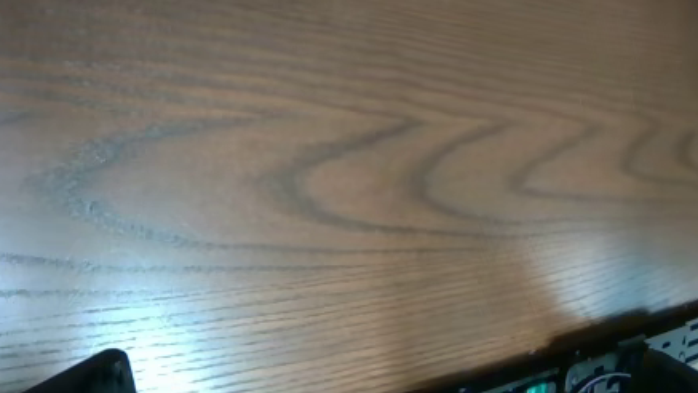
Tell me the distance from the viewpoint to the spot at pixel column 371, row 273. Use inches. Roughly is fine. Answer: Approximately 14 inches.
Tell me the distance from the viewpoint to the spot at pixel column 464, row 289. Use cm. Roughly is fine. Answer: Approximately 40 centimetres.
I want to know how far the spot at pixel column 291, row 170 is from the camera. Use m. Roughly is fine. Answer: Approximately 0.31 metres.
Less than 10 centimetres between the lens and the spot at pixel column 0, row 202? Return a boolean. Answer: False
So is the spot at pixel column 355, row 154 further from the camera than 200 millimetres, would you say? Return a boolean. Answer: True
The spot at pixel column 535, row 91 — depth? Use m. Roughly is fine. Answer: Approximately 0.39 metres.
